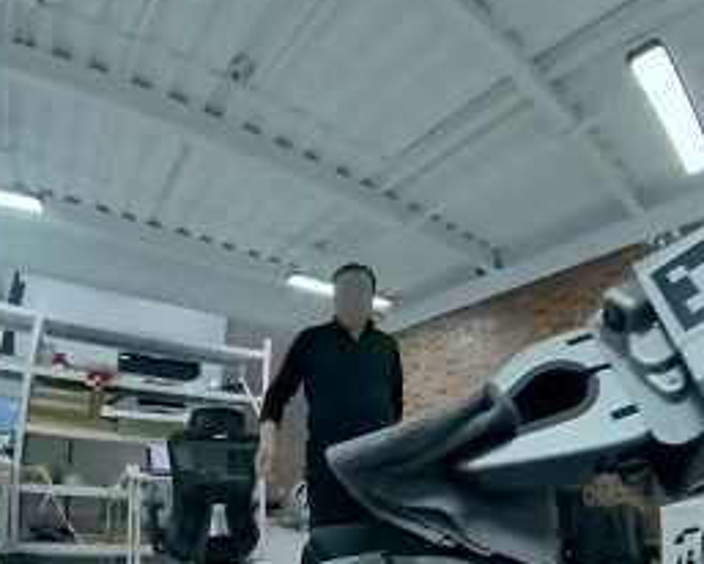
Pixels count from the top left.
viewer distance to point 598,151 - 8.3 ft
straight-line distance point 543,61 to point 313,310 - 11.8 ft
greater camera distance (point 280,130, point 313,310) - point 313,310
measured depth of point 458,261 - 14.6 ft
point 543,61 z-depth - 7.0 ft
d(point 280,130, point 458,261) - 8.1 ft
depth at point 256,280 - 14.9 ft
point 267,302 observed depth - 15.2 ft
